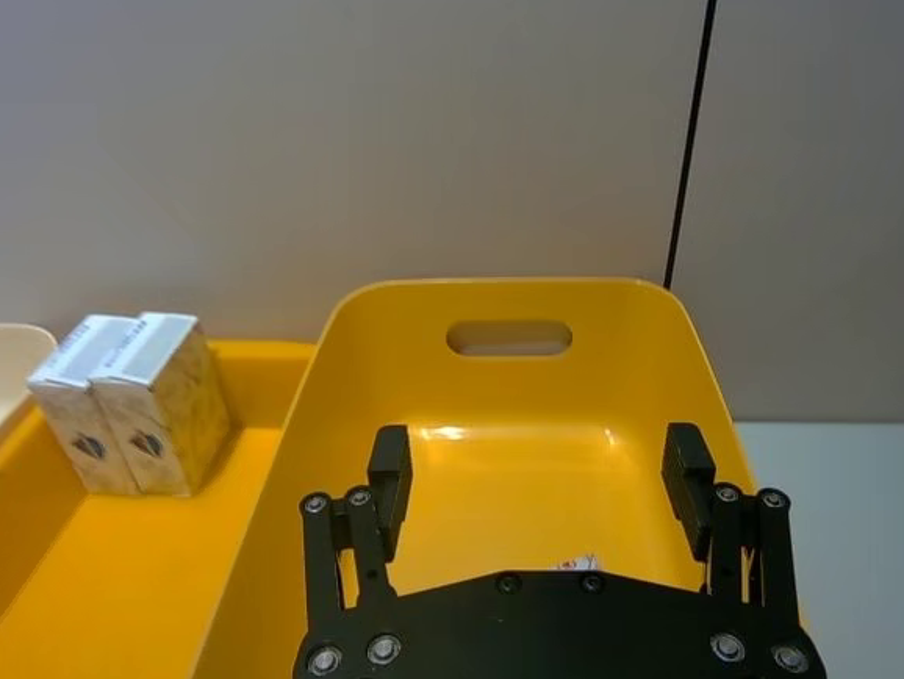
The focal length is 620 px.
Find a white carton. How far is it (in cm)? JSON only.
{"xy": [61, 388], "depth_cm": 32.8}
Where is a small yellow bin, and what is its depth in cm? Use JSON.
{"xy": [537, 451], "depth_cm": 41.7}
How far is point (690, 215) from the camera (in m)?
0.34
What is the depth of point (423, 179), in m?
0.34
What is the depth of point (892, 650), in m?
0.32
